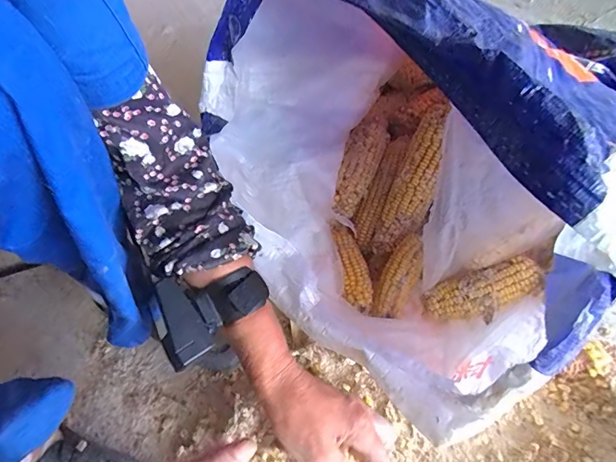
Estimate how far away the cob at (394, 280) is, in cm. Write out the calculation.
Endpoints: (420, 236), (373, 315)
True size ≈ 11.7 cm
Size in the image = √((420 - 373)² + (315 - 236)²) = 92 px
Focal length ≈ 400 px
Depth = focal length · true size / size in the image = 400 · 11.7 / 92 = 50.9 cm
